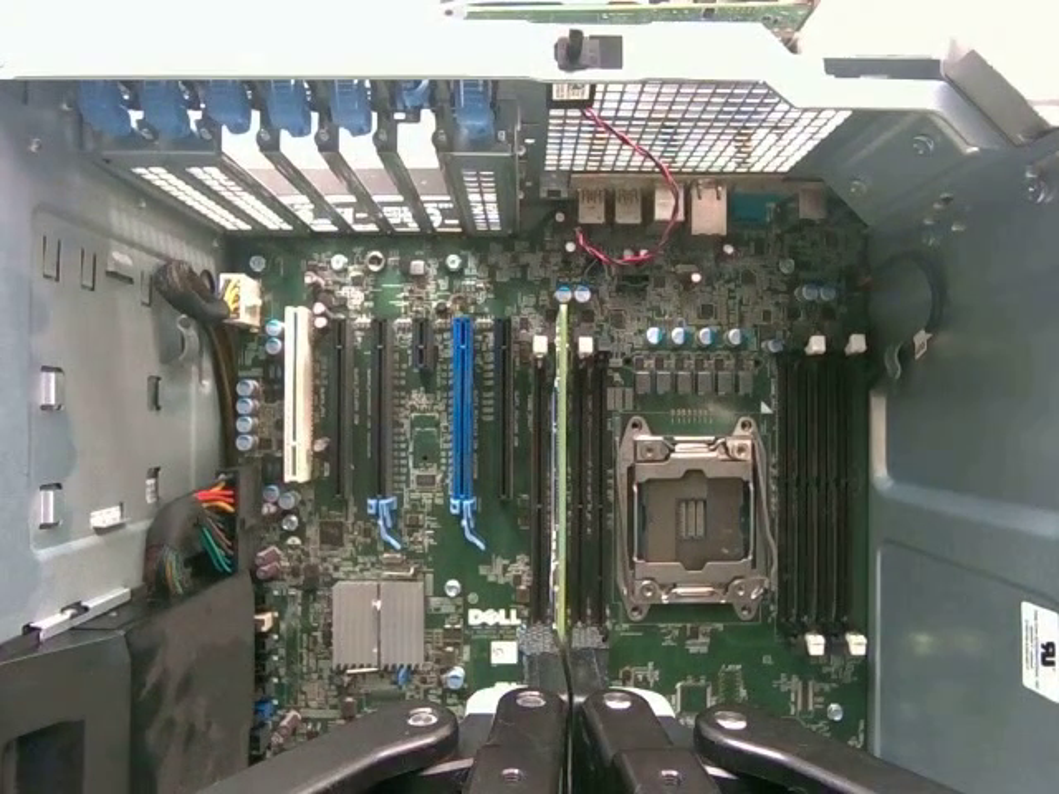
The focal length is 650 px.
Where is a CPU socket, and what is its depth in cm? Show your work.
Position in the image: (692, 497)
Opposite edges: (694, 437), (694, 602)
Span in the image = 602 - 437 = 165 px
Actual span ≈ 8.3 cm
Distance = focal length × actual span / span in the image = 650 × 8.3 / 165 = 32.7 cm
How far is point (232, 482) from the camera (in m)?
0.307
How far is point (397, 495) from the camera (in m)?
0.330
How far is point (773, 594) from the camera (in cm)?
33.0
